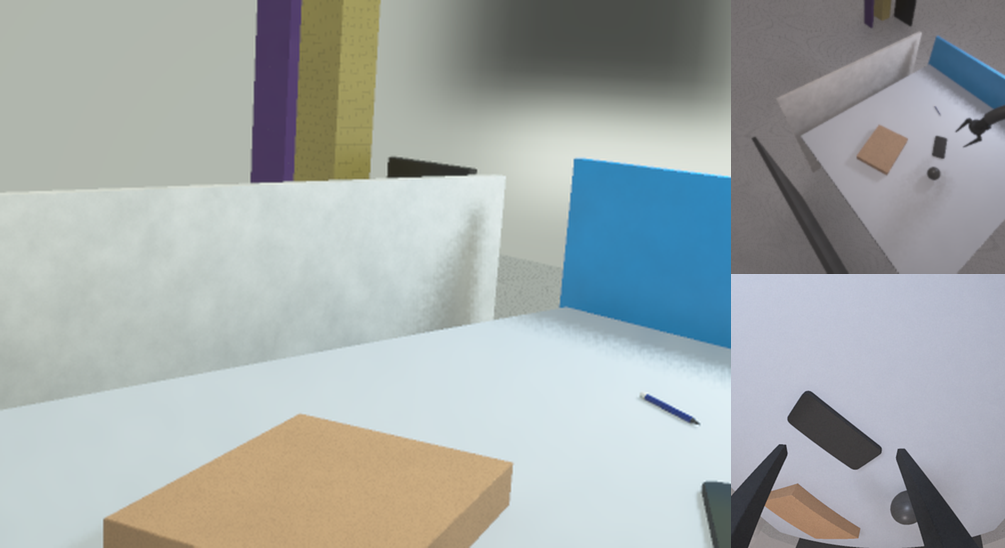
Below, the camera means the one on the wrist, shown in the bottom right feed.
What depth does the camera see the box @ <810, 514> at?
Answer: about 339 millimetres
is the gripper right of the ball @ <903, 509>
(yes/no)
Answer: no
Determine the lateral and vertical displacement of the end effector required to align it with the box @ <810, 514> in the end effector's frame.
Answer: left: 86 millimetres, down: 282 millimetres
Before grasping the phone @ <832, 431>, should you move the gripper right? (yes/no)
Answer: no
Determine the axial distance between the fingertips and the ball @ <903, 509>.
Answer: about 56 millimetres
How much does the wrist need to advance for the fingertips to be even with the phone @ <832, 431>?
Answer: about 106 millimetres
